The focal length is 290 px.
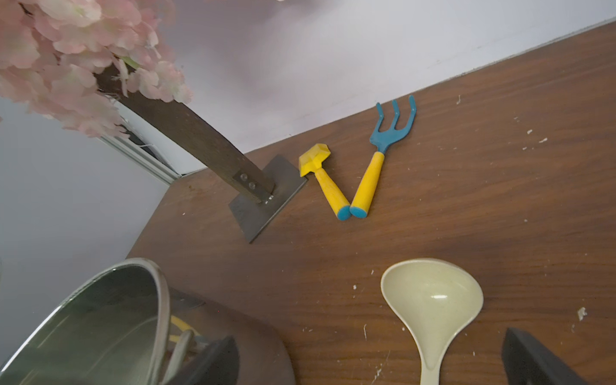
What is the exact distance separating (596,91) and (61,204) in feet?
3.360

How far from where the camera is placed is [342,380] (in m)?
0.298

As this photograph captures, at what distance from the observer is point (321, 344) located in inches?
13.22

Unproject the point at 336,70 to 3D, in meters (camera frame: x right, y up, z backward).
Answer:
(0.058, 0.212, -0.532)

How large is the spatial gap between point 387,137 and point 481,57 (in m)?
0.192

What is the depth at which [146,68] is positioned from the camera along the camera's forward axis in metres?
0.380

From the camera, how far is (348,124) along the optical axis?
54.8cm

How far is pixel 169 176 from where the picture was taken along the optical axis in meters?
0.945

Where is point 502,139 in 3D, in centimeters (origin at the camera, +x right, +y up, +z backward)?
(24.3, 6.1, -32.2)

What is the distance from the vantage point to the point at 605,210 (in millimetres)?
220

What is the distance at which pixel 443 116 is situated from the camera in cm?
40.6

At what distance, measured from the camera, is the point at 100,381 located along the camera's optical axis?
363 millimetres

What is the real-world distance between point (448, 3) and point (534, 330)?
1.351ft

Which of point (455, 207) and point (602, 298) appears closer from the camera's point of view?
point (602, 298)

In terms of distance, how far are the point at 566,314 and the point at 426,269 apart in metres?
0.115

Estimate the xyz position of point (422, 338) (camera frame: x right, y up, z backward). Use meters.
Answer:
(0.111, -0.131, -0.264)

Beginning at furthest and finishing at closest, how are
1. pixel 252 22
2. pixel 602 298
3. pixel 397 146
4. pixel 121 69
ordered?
pixel 252 22, pixel 397 146, pixel 121 69, pixel 602 298

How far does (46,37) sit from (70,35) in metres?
0.025

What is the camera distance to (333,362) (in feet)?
1.037

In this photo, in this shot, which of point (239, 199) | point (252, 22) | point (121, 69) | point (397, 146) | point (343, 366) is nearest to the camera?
point (343, 366)

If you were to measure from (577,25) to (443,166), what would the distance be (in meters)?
0.277

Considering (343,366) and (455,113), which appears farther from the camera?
(455,113)

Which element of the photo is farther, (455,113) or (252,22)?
(252,22)
